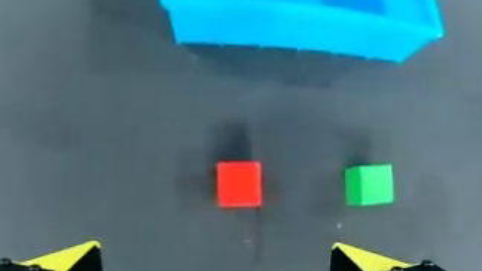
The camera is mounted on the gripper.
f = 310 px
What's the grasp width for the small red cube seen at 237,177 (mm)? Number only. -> 30
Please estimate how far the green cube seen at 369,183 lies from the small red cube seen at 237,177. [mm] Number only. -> 103
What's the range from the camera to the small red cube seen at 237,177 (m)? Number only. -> 0.217
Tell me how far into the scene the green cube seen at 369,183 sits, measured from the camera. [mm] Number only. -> 218
